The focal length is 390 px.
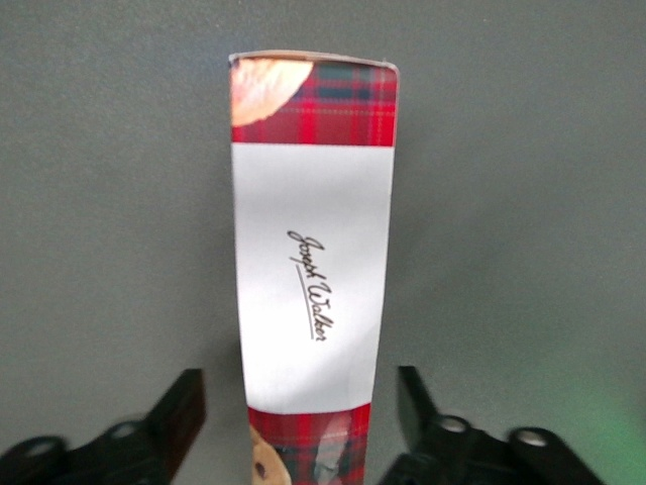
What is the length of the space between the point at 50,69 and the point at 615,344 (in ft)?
1.014

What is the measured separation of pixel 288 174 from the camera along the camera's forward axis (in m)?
0.098

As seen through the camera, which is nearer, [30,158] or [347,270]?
[347,270]

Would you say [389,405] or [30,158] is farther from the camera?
[389,405]

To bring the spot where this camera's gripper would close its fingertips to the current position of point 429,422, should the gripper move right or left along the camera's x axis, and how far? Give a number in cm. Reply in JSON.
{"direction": "right", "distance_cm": 4.2}

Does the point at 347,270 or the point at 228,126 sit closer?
the point at 347,270

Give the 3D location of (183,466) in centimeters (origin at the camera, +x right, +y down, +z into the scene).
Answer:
(-8.1, 12.4, 22.1)

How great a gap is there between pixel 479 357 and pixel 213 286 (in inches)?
5.81

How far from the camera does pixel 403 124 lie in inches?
6.93

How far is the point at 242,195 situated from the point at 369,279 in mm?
42

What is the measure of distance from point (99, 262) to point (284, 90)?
0.460 ft

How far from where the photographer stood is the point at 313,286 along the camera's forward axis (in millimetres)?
109

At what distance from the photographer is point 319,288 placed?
0.109 m

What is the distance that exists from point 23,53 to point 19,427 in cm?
18.4

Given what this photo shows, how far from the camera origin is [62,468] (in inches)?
3.91

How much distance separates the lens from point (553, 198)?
192 millimetres

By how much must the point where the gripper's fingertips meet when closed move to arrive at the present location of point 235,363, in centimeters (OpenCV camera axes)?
(-3.5, 0.8, 4.1)

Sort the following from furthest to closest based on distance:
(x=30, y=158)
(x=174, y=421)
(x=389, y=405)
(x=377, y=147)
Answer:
(x=389, y=405) > (x=30, y=158) > (x=174, y=421) > (x=377, y=147)

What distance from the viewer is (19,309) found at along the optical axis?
0.613ft

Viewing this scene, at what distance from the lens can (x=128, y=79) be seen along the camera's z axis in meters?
0.162

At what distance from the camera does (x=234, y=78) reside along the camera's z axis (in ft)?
0.297

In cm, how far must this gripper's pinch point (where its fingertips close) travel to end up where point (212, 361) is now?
6.1

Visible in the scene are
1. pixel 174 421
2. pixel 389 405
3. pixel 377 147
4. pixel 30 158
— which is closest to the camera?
pixel 377 147

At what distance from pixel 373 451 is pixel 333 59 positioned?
21.5cm

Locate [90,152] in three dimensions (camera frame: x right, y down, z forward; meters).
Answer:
(-0.102, -0.042, 0.169)

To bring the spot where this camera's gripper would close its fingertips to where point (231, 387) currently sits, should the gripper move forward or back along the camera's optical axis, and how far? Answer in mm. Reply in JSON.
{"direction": "forward", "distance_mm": 45}

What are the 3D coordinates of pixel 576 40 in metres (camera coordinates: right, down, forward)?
(0.110, -0.091, 0.171)
